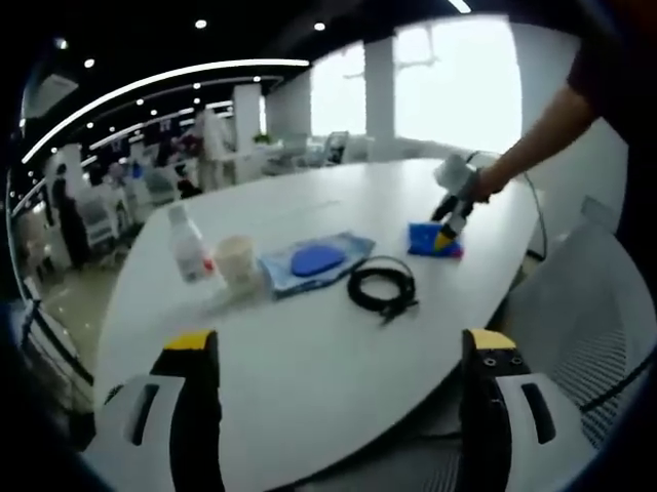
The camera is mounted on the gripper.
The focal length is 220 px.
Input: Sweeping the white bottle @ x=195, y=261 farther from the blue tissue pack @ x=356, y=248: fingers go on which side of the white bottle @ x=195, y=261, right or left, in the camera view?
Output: right
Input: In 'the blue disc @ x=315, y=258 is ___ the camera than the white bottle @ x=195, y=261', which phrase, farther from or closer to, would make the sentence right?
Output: farther from
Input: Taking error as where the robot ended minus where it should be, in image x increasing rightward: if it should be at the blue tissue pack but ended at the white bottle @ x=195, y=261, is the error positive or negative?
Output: negative
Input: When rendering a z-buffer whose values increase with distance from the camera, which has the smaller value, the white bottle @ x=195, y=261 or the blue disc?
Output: the white bottle
